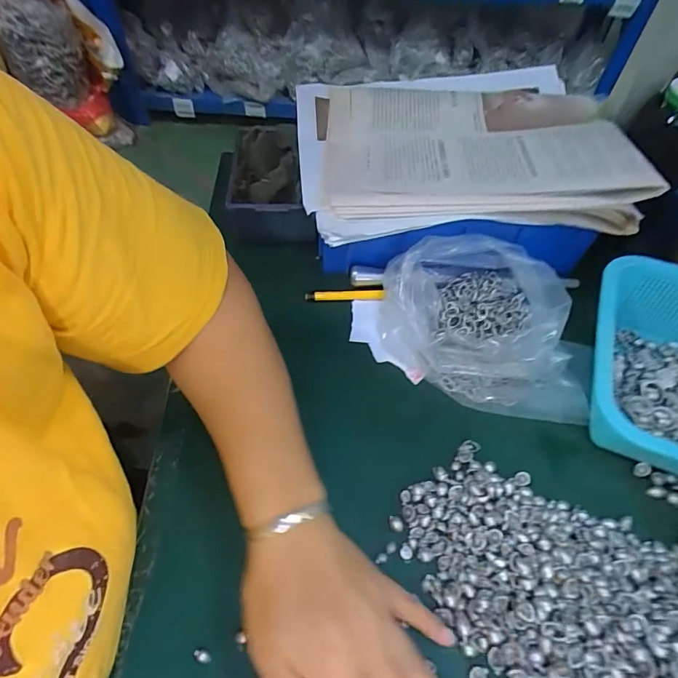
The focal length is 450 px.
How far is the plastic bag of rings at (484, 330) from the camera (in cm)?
40.0
